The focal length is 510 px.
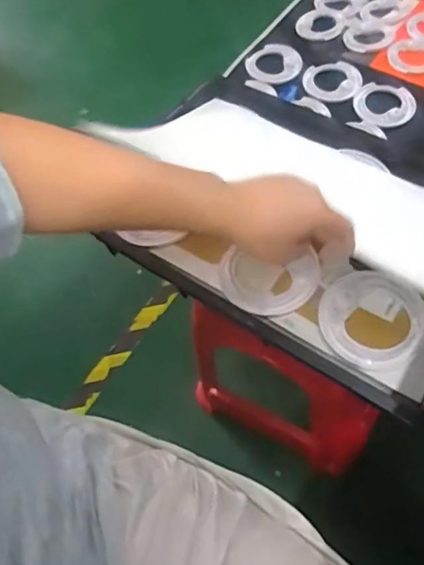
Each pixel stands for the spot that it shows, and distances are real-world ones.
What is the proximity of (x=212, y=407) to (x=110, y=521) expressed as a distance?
57.1cm

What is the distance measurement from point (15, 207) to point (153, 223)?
0.112 metres

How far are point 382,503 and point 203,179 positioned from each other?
0.731 metres

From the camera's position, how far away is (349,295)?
638 millimetres

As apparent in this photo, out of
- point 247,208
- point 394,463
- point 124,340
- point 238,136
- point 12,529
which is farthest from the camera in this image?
point 124,340

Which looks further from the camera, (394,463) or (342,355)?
(394,463)

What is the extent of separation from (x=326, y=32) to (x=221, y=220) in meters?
1.104

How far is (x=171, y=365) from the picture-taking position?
1.181 m

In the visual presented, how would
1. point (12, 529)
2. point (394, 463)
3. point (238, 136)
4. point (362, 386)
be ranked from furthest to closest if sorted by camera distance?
point (394, 463)
point (238, 136)
point (362, 386)
point (12, 529)

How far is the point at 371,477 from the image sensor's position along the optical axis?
92.2 centimetres

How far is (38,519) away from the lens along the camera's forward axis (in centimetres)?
38.5

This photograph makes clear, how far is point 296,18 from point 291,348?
44.95 inches

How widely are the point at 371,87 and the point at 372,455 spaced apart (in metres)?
0.775

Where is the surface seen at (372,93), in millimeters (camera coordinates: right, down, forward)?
(370, -434, 1078)

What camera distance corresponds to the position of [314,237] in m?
0.471

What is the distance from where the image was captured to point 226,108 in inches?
32.18

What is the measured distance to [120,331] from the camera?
126.4 cm

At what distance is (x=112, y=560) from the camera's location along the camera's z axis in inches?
17.75

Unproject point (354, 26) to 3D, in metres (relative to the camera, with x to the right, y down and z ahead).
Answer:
(0.398, -0.716, 1.294)

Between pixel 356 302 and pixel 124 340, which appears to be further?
pixel 124 340

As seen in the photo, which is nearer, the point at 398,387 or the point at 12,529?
the point at 12,529

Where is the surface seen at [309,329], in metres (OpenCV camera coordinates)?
(0.128, 0.057, 0.653)

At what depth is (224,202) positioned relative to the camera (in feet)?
1.421
